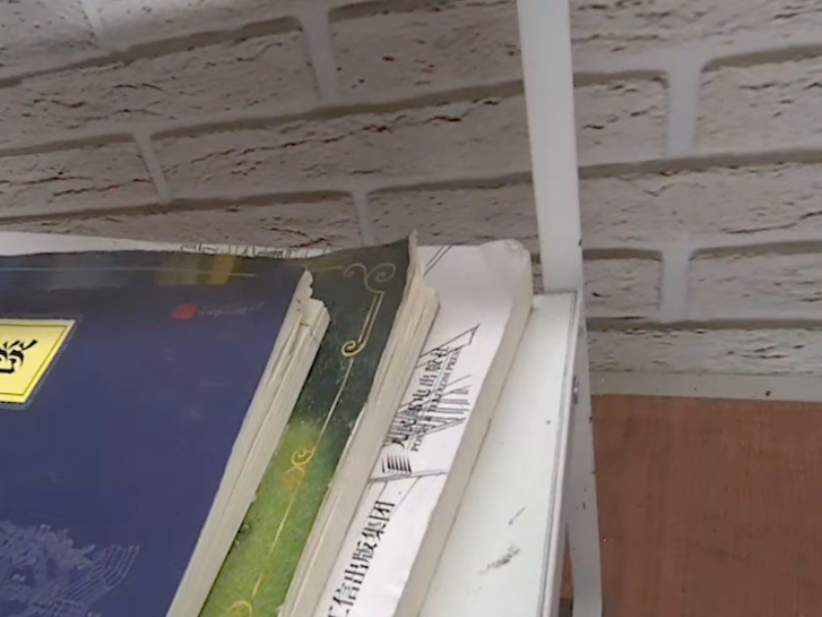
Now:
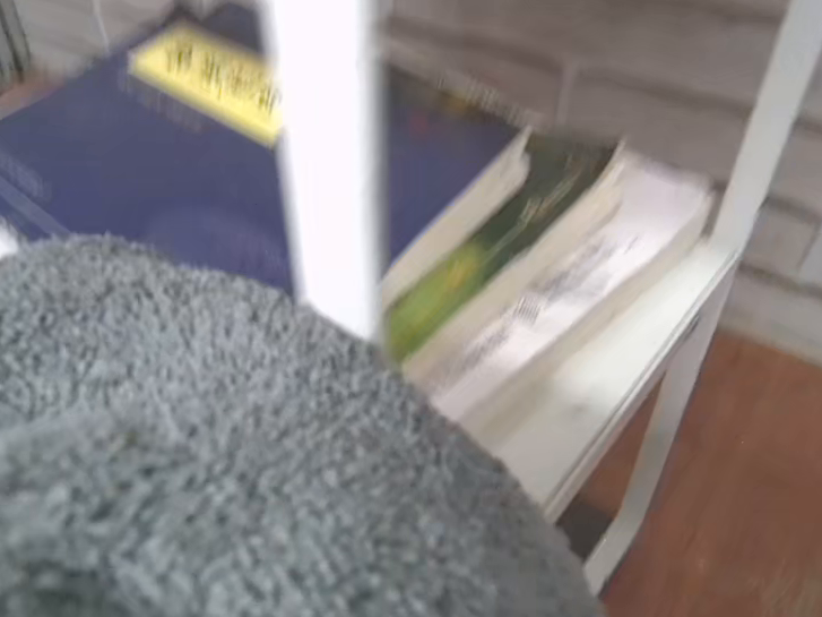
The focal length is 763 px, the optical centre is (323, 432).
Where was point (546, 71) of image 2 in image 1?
[336, 202]
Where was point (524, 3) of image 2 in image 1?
[290, 149]
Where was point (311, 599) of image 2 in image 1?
moved
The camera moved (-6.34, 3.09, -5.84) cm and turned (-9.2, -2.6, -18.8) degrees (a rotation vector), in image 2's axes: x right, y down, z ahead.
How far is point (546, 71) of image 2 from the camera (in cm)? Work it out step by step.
In image 1: (336, 202)
Lens distortion: small, but non-square pixels can throw off triangulation
Estimated depth ≈ 49.5 cm
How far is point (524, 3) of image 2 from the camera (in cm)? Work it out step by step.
In image 1: (290, 149)
Lens distortion: small, but non-square pixels can throw off triangulation
Estimated depth ≈ 47.5 cm
